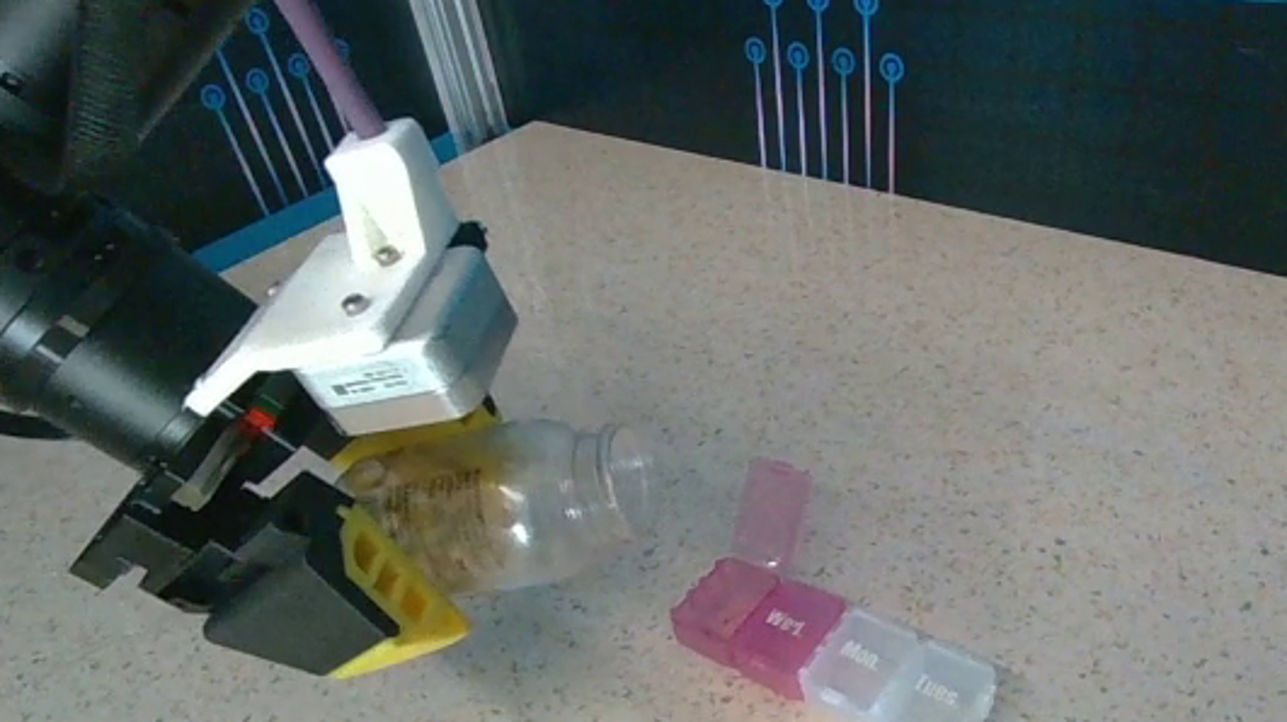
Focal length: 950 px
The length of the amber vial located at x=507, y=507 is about 3.0 inches.
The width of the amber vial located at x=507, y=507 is 1.8 inches.
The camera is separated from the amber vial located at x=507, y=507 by 10.6 inches.
